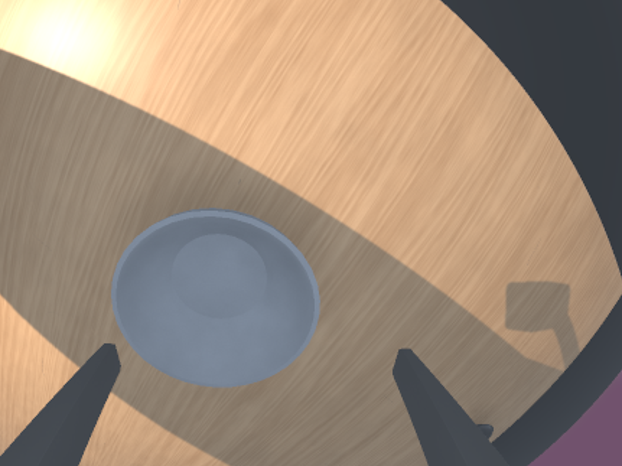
camera-nearest of the surface at column 215, row 240 and the surface at column 323, row 315:
the surface at column 215, row 240
camera-nearest of the surface at column 541, row 209 and the surface at column 5, row 49:
the surface at column 5, row 49
camera-nearest of the surface at column 205, row 111 and the bowl at column 215, row 297:
the surface at column 205, row 111
camera-nearest of the surface at column 270, row 178 and the surface at column 521, row 279:
the surface at column 270, row 178
